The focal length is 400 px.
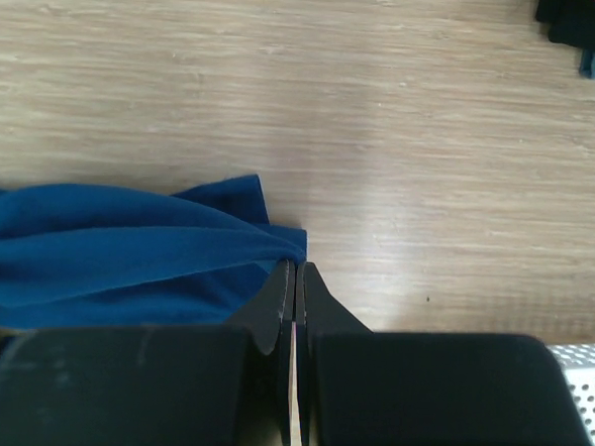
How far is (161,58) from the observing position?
287 mm

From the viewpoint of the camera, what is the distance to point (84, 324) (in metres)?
0.296

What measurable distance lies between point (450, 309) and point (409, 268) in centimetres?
4.9

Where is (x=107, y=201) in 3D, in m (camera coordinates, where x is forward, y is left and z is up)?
(0.281, 0.134, 0.015)

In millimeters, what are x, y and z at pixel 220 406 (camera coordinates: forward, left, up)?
(34, 7, -16)

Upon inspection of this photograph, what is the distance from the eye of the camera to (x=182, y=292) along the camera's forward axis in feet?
0.954

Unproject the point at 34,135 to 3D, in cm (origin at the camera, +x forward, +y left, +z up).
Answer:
(29.1, 19.3, 6.4)

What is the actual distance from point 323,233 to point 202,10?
186mm

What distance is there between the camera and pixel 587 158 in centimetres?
31.1

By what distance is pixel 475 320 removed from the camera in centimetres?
32.4

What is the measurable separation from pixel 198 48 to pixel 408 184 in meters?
0.187

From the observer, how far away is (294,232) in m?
0.297

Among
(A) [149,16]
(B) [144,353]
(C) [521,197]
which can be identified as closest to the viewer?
(B) [144,353]

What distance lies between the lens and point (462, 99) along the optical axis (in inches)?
11.83

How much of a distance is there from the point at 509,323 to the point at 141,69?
1.157ft

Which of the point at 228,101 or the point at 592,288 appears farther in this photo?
the point at 592,288

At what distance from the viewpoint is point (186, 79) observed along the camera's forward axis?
0.290m

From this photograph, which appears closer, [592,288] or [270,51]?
[270,51]

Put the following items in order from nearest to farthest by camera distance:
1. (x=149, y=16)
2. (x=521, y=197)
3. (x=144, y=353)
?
(x=144, y=353) → (x=149, y=16) → (x=521, y=197)

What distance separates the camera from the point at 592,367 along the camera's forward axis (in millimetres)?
266

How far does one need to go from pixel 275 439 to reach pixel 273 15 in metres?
0.286

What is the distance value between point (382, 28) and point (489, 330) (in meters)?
0.256

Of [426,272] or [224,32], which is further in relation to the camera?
[426,272]
